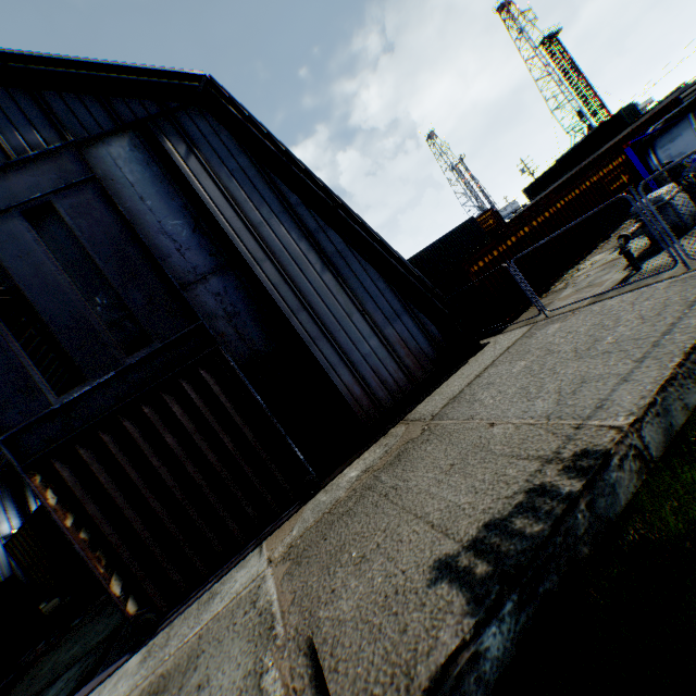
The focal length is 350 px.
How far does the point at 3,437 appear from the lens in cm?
707

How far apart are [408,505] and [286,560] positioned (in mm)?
2671

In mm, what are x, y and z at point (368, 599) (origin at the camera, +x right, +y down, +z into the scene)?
(231, 2885, 3988)

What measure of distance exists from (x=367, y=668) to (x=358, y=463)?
5297 millimetres

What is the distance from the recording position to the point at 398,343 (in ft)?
33.5

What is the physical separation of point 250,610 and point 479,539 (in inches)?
158

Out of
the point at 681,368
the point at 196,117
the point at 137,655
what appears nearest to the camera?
the point at 681,368

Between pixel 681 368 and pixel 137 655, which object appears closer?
pixel 681 368

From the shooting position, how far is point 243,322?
905cm

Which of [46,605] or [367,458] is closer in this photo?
[367,458]

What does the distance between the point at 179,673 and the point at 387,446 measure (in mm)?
5243

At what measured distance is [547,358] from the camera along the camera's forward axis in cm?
682

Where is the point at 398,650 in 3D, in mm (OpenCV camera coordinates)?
(456, 2732, 3139)

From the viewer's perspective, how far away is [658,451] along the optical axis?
12.6ft

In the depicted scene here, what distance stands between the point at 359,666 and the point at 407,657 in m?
0.55

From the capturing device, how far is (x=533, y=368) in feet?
22.5

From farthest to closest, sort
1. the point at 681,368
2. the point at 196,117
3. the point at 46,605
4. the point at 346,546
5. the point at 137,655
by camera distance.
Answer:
1. the point at 46,605
2. the point at 196,117
3. the point at 137,655
4. the point at 346,546
5. the point at 681,368

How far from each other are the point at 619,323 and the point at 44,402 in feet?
37.6

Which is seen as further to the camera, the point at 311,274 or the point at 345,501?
the point at 311,274

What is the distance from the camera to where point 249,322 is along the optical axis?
9.09m

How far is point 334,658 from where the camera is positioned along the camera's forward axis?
354cm

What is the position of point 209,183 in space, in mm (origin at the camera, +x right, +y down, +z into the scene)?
(-3801, -4516, 9539)

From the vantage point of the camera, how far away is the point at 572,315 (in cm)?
807
